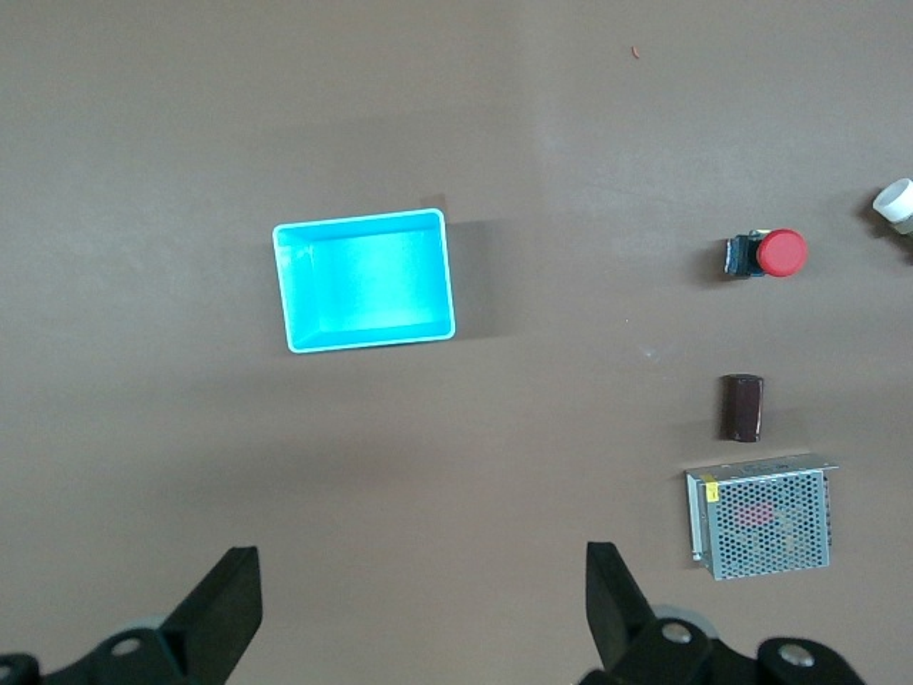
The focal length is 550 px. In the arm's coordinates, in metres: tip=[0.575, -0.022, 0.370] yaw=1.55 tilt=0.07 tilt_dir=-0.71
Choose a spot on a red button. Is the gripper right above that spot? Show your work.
Red button: at (781, 250)
Where the gripper would land: (467, 358)
Offset right in the image ≈ 0.257 m
Offset up in the image ≈ 0.095 m
Image right, in the arm's axes = (cos(yaw), sin(yaw)) = (cos(1.55), sin(1.55)) = (0.021, 1.000)
Image up, in the arm's axes = (-sin(yaw), cos(yaw)) = (-1.000, 0.021)
Move = offset right · image right + offset up · image up = 0.257 · (0.021, 1.000) + 0.095 · (-1.000, 0.021) = (-0.090, 0.259) m
New position = tip + move = (0.575, -0.022) + (-0.090, 0.259) = (0.485, 0.237) m
Distance to move = √((-0.090)² + 0.259²) = 0.274 m
Lined up (within 0.02 m)? 0.274 ≥ 0.02, so no
